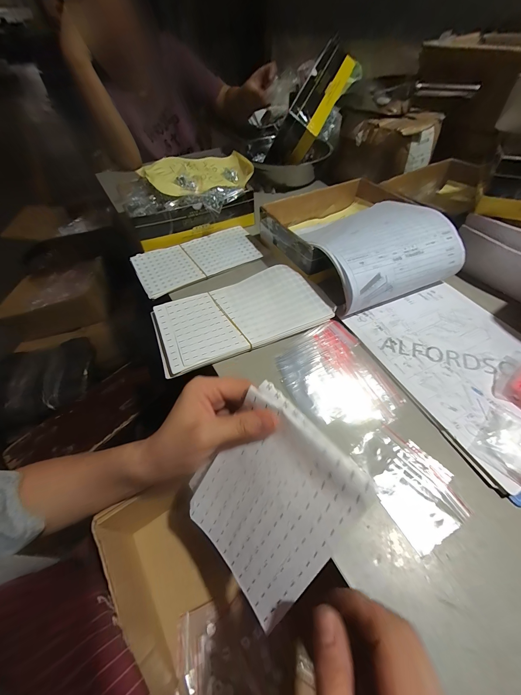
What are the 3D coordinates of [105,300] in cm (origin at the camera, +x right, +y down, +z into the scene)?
(-63.0, -19.2, 107.9)

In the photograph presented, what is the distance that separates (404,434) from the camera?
0.298m

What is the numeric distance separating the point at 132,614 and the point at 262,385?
26.4cm

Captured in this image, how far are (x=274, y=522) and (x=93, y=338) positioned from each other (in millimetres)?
947

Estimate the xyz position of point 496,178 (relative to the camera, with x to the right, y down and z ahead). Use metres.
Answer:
(0.343, -0.246, 0.386)

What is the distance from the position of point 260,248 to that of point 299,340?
25.4 cm

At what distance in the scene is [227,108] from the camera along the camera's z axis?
791 millimetres

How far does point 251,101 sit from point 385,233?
0.639 m

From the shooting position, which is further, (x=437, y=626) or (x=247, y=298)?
(x=247, y=298)

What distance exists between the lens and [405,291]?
413mm

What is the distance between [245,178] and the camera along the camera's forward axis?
557 mm

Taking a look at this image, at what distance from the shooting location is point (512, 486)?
0.257 metres

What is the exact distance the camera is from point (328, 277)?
45.3cm

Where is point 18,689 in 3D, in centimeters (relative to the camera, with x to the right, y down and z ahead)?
(-14.5, 20.4, 15.8)

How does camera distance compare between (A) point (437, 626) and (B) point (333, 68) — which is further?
(B) point (333, 68)

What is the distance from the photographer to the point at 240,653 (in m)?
0.298

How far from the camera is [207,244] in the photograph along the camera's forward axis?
0.540 m

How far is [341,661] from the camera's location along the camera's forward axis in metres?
0.157

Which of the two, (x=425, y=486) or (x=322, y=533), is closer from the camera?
(x=322, y=533)

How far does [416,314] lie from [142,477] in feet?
1.381

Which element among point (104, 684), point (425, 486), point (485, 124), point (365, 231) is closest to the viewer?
point (104, 684)

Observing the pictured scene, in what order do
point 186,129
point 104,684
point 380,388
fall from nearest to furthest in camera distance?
point 104,684 < point 380,388 < point 186,129

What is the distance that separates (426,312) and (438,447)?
0.212 m
